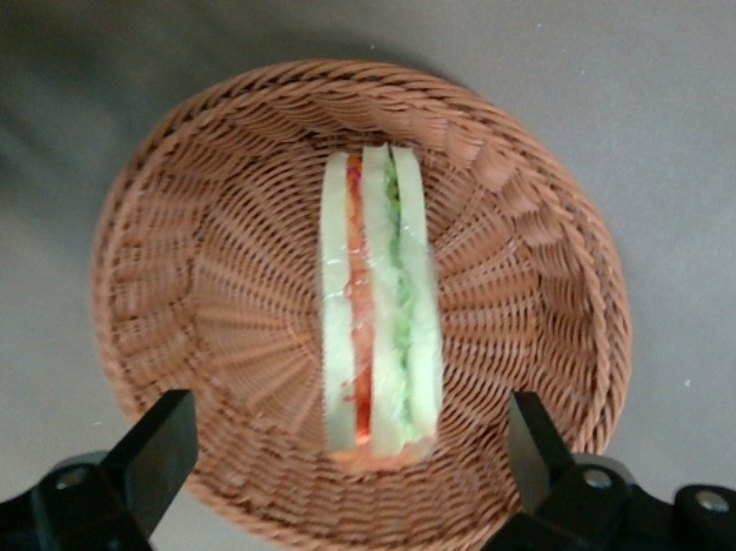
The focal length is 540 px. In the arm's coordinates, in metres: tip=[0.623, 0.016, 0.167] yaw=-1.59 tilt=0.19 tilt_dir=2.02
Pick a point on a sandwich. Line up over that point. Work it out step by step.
Sandwich: pixel (376, 305)
Spot straight below the gripper: (392, 316)
Gap right in the image ~ -0.007 m
Gap up in the image ~ 0.003 m
Image right, in the arm's axes = (cos(yaw), sin(yaw)) = (cos(-1.59), sin(-1.59)) = (-0.019, -1.000)
Image up, in the arm's axes = (-sin(yaw), cos(yaw)) = (1.000, -0.019)
Move = gap right * image right + gap up * image up = -0.007 * (-0.019, -1.000) + 0.003 * (1.000, -0.019) = (0.003, 0.007) m
New position = tip + move = (0.623, 0.016) + (0.003, 0.007) = (0.626, 0.023) m
Distance to move = sqrt(0.003**2 + 0.007**2) = 0.008 m
Lined up before the move (within 0.02 m)? 0.008 < 0.02, so yes
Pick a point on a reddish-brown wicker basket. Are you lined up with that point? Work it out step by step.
Reddish-brown wicker basket: pixel (160, 263)
Spot straight below the gripper: (392, 316)
Gap right in the image ~ -0.153 m
Gap up in the image ~ -0.008 m, ignoring height (the point only appears above the landing spot because of the viewpoint)
Image right, in the arm's axes = (cos(yaw), sin(yaw)) = (cos(-1.59), sin(-1.59)) = (-0.019, -1.000)
Image up, in the arm's axes = (-sin(yaw), cos(yaw)) = (1.000, -0.019)
Move = gap right * image right + gap up * image up = -0.153 * (-0.019, -1.000) + (-0.008) * (1.000, -0.019) = (-0.005, 0.153) m
New position = tip + move = (0.623, 0.016) + (-0.005, 0.153) = (0.618, 0.169) m
Distance to move = sqrt((-0.005)**2 + 0.153**2) = 0.153 m
Lined up (within 0.02 m)? 0.153 >= 0.02, so no
